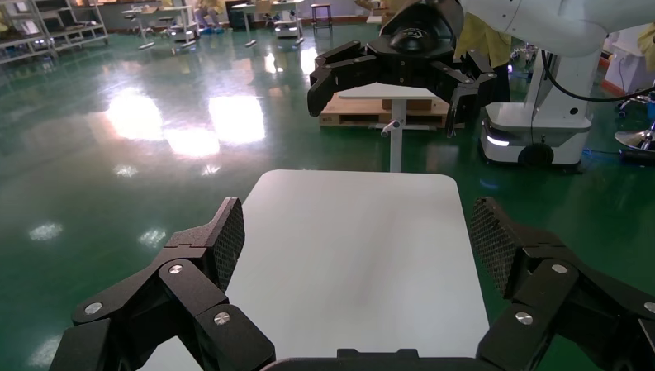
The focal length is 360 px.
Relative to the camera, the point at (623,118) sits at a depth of 9 ft.
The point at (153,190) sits 8 ft from the camera.
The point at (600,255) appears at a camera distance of 5 ft.
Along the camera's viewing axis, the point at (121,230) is 7 ft out.
